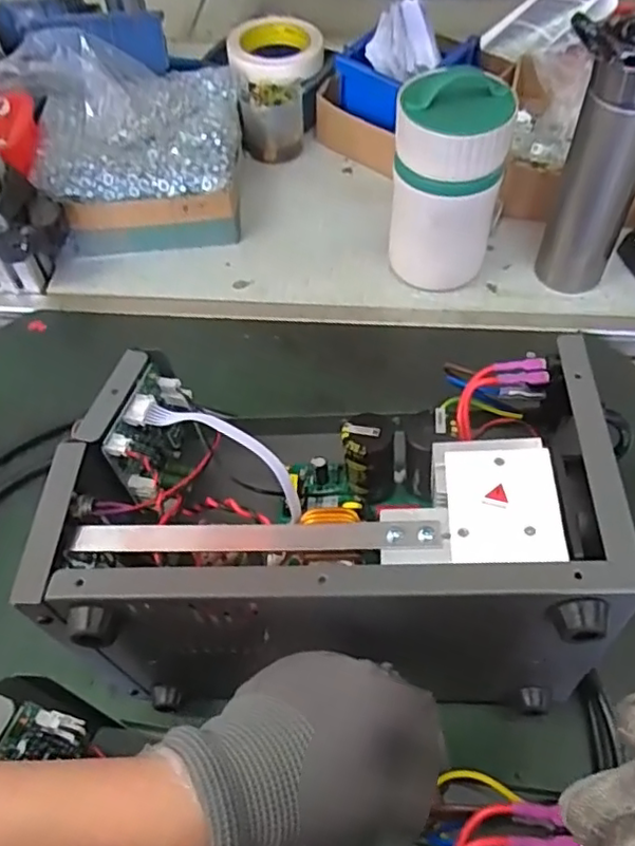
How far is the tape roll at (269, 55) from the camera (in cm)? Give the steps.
Edge pixels: (226, 51), (324, 51)
Physical span ≈ 11.0 cm
Span in pixels = 324 − 226 = 98 px
Focal length ≈ 630 px
Depth = focal length × physical span ÷ span in pixels = 630 × 11.0 ÷ 98 = 70.7 cm
